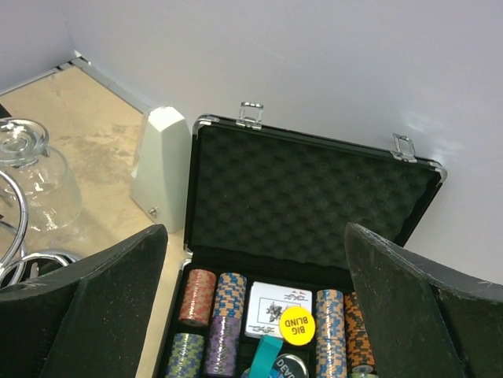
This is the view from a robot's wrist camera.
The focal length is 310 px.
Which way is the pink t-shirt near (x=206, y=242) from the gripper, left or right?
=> I can't spot any pink t-shirt.
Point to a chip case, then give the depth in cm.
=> (x=314, y=197), 39.8 cm
